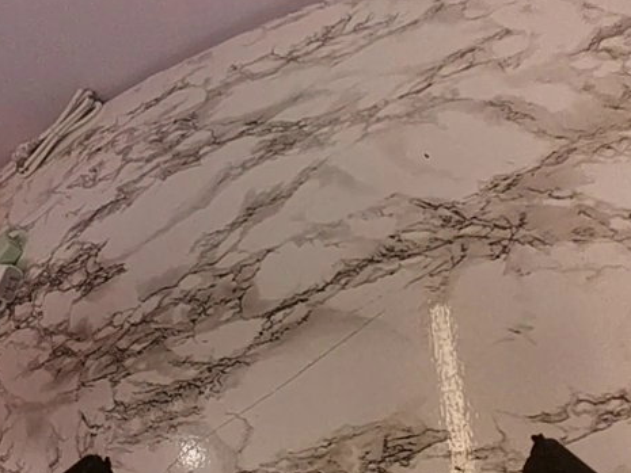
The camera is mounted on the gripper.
In this image, which is closer: pixel 125,115 or pixel 124,447? Answer: pixel 124,447
What's the distance between pixel 284,31 and pixel 125,115? Roughly is fine. Answer: 232 millimeters
Compute the depth of pixel 125,264 in camera coordinates. Roughly is fine. Answer: 401 millimeters
